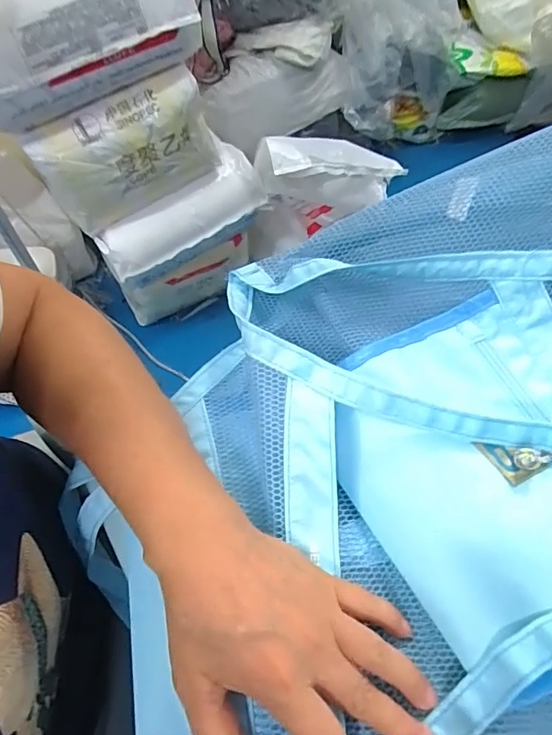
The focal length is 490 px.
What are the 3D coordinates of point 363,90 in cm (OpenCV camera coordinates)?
(21.6, -67.9, 120.1)

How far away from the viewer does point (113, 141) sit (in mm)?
802

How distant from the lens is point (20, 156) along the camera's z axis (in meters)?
1.150

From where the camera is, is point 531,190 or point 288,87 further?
point 288,87

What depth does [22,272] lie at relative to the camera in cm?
31.7

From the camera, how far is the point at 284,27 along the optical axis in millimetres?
942

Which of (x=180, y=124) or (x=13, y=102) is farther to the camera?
(x=180, y=124)

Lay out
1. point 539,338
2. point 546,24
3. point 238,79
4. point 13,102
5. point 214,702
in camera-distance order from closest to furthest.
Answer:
point 214,702, point 539,338, point 13,102, point 238,79, point 546,24

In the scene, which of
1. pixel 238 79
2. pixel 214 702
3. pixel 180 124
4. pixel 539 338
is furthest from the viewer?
pixel 238 79

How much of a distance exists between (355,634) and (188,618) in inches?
3.26

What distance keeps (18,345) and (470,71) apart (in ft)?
5.117

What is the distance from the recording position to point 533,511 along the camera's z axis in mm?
265

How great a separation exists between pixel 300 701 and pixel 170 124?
83.7 centimetres

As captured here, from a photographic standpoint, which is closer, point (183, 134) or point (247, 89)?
point (183, 134)

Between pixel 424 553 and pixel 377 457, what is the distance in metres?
0.060

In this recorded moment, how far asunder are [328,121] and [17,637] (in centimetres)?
120.6

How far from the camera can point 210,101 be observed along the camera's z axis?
1.036 meters

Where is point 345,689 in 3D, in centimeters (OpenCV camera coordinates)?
(3.3, 15.4, 23.4)

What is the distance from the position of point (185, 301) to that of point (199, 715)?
1.030 m

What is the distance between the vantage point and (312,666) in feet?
0.747

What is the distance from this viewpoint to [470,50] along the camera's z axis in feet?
4.515

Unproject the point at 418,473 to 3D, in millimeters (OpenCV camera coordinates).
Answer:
(84, 62, 290)

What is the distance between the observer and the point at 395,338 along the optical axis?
333mm
